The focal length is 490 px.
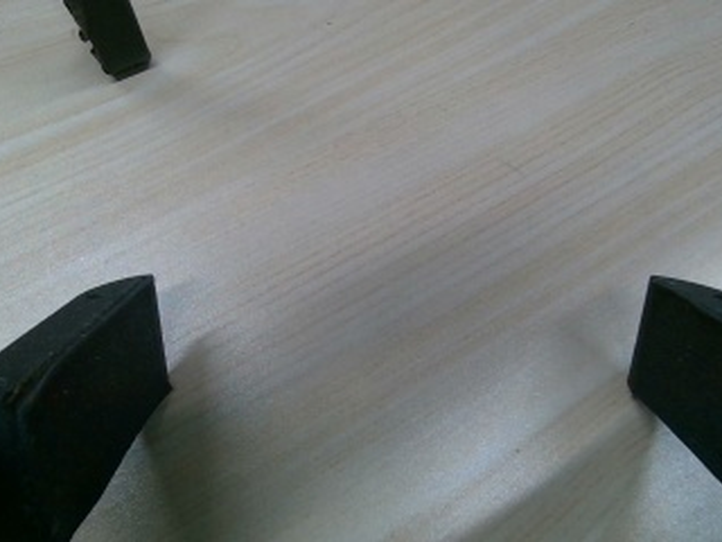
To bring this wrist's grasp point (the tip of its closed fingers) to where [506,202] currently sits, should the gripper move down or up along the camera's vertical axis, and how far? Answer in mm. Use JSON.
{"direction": "up", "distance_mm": 24}

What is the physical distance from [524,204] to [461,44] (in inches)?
2.19

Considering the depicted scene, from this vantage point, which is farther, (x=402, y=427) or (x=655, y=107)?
(x=655, y=107)

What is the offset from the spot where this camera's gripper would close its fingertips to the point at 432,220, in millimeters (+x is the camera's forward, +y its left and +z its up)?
(2, -9, 20)

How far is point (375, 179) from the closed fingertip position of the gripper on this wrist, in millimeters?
31

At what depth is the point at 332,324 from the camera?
0.343ft

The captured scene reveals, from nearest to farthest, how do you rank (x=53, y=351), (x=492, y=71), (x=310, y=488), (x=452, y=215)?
(x=53, y=351), (x=310, y=488), (x=452, y=215), (x=492, y=71)

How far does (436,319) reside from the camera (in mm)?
105

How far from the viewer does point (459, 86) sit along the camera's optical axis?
0.134 meters

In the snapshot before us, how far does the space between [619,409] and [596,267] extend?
3.2 cm

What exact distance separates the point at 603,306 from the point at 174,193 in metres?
0.102

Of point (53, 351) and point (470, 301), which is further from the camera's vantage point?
point (470, 301)

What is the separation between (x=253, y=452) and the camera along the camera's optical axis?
9.3cm

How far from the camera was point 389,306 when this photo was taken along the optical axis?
10.7 cm

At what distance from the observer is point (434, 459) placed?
0.093 metres

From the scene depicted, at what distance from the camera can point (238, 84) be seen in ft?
0.439

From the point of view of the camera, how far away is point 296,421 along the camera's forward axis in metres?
0.096

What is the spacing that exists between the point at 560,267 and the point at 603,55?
72 mm

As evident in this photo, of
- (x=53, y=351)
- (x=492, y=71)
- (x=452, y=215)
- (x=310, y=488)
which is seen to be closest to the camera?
(x=53, y=351)

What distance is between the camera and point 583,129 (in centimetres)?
12.8

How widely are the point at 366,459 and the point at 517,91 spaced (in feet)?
0.339

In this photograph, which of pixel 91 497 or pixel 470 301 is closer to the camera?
pixel 91 497

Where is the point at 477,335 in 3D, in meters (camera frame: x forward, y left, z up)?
(0.104, -0.025, -0.014)

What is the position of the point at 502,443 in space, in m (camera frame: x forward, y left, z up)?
(0.095, -0.027, -0.033)

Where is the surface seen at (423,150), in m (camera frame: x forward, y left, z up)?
(0.125, -0.016, 0.031)

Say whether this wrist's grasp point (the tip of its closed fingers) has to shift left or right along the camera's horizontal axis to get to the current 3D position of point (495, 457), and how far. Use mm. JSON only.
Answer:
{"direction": "right", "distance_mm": 18}

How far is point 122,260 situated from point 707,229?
0.136m
